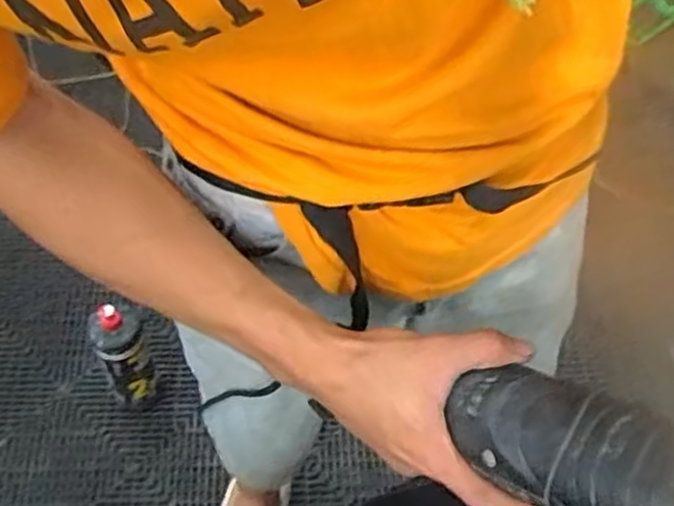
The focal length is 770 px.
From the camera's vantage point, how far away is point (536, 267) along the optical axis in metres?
0.625

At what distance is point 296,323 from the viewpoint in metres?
0.433

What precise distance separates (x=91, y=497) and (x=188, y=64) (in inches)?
41.31

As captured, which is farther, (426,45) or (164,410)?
(164,410)

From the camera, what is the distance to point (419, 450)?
0.429 m

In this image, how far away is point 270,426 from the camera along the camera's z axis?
69.7 cm

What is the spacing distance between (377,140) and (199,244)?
118 millimetres

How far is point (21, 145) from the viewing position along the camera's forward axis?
1.322ft

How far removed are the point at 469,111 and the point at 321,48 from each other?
3.78 inches

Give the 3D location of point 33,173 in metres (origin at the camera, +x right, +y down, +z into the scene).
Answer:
(-0.159, -0.042, 0.402)

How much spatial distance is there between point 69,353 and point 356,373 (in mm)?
1051

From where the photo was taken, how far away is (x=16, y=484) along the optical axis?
1219 millimetres

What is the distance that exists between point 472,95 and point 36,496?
108.9cm

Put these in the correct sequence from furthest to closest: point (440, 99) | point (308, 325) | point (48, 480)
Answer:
point (48, 480), point (308, 325), point (440, 99)

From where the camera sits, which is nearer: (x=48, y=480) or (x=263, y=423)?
(x=263, y=423)

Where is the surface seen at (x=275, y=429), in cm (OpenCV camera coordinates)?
(-5.7, 16.3, 70.5)

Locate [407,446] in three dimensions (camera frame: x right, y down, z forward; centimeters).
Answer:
(4.0, 10.9, 43.2)

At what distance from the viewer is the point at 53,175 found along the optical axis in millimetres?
406

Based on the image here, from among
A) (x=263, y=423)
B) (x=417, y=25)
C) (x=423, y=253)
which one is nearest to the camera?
(x=417, y=25)

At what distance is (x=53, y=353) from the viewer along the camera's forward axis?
4.438 ft

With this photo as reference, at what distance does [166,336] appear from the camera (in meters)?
1.345

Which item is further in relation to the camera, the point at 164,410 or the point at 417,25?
the point at 164,410

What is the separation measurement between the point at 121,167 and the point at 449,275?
22.9cm
